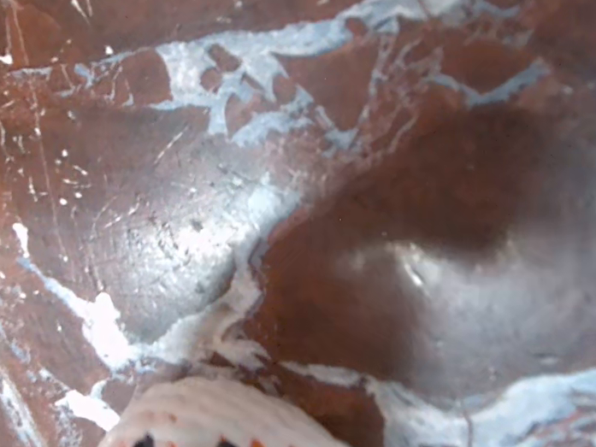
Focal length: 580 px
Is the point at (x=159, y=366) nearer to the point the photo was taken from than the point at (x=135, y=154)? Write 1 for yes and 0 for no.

0

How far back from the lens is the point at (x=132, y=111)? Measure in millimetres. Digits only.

126

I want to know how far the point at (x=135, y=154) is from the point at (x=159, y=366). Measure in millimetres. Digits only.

59

